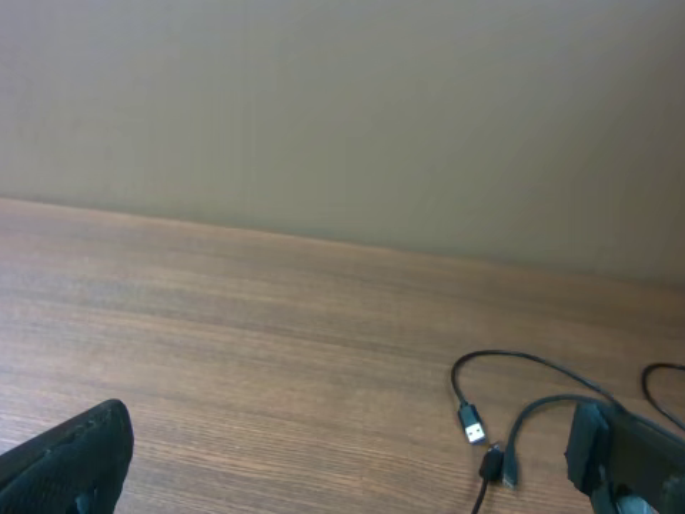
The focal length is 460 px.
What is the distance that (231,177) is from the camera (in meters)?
0.640

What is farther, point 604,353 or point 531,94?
point 531,94

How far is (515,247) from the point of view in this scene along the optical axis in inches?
24.77

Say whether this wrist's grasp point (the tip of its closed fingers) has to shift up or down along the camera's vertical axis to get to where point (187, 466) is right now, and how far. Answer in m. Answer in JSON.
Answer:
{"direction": "down", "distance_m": 0.101}

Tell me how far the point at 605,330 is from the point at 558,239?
163 mm

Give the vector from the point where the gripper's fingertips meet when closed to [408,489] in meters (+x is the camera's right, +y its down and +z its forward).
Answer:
(0.040, 0.116, 0.203)

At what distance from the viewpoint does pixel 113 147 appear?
25.40 inches

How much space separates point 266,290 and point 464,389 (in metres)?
0.235

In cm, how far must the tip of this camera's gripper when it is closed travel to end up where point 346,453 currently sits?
24.7

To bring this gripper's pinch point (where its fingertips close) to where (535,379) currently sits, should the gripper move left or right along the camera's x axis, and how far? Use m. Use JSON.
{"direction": "right", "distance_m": 0.170}

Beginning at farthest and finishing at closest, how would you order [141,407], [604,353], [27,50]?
[27,50]
[604,353]
[141,407]

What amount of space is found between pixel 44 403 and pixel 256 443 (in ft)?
0.524

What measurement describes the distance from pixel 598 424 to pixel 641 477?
0.046 feet

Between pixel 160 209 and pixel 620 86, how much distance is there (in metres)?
0.619

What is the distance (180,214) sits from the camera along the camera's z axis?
677 millimetres

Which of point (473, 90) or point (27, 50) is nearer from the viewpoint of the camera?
point (473, 90)

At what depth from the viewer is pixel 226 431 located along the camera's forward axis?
0.330 metres

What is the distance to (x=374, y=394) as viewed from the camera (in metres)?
0.376

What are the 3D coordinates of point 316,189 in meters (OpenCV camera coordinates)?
(-0.035, -0.092, 0.631)

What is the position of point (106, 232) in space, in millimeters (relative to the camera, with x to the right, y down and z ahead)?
(-308, -33, 612)

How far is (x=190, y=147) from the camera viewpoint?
630 mm

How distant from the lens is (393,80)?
55.7 centimetres

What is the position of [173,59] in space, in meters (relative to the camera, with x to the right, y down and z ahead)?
(-0.211, -0.247, 0.581)

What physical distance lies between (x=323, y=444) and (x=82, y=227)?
0.474 m

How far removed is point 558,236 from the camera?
61.3cm

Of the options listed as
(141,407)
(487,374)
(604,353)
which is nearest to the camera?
(141,407)

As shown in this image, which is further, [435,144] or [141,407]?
[435,144]
